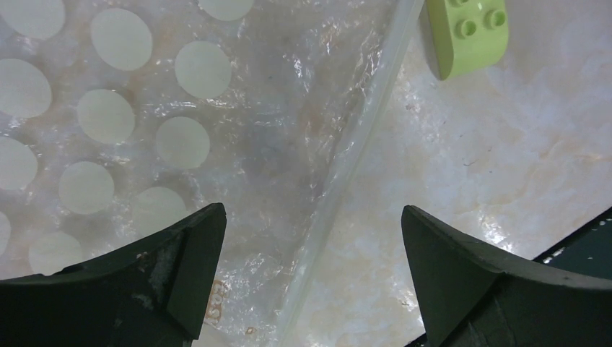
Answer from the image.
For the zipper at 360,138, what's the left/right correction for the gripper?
31mm to the right

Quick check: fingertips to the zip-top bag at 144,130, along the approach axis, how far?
About 52mm

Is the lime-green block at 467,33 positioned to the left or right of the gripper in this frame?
Right

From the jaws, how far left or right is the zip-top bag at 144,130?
96mm to the left

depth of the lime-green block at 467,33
About 162mm

